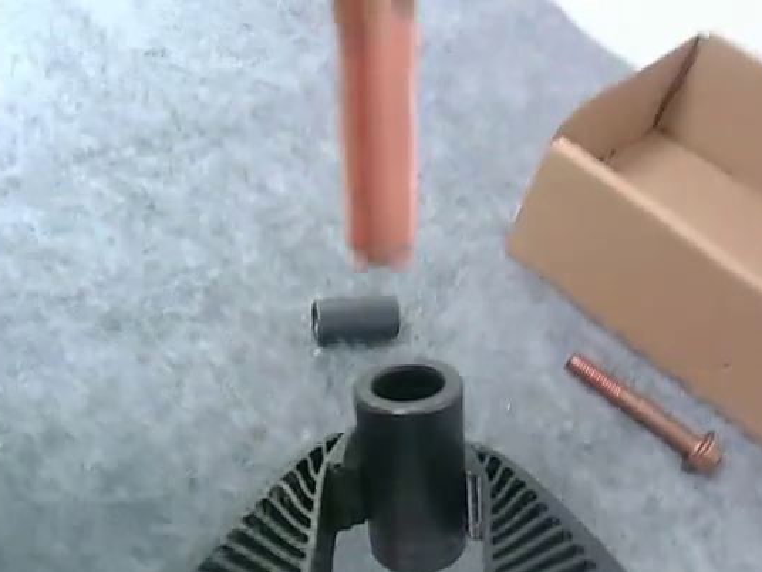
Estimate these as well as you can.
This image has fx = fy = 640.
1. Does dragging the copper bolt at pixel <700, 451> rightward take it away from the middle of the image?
yes
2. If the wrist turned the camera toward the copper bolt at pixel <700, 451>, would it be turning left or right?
right
